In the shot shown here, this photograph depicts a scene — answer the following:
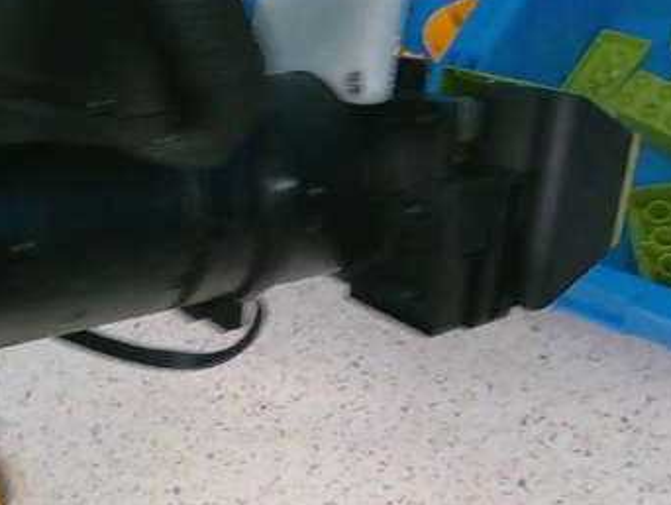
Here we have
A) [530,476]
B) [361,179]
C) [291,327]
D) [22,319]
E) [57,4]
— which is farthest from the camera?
[291,327]

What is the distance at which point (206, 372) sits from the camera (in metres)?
0.463

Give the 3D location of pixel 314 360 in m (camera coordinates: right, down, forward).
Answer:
(-0.012, 0.063, 0.447)

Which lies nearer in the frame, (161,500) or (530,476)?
(530,476)

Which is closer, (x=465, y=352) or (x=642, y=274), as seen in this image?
(x=642, y=274)

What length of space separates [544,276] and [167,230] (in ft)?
0.335

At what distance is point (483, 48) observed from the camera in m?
0.383

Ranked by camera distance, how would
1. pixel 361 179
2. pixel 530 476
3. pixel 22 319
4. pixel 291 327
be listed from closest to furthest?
pixel 22 319 < pixel 361 179 < pixel 530 476 < pixel 291 327

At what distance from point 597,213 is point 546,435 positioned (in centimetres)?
20.3

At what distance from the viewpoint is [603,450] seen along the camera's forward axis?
0.375m

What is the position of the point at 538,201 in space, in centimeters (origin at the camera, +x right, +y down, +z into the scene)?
(5.2, -1.3, 19.9)

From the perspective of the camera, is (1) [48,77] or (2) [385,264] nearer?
(1) [48,77]

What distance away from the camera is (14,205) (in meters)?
0.137

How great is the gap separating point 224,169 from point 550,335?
11.32 inches

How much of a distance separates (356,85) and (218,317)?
2.69 inches

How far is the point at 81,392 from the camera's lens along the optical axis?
0.484 m

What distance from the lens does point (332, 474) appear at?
0.408 m

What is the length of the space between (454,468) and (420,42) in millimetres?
300

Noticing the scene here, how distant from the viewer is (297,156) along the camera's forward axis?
0.596 ft

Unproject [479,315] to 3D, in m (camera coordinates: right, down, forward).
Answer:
(0.039, 0.017, 0.208)

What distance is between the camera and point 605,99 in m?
0.463

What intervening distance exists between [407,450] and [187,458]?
12.8 centimetres

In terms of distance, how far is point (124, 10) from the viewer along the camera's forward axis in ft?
0.383
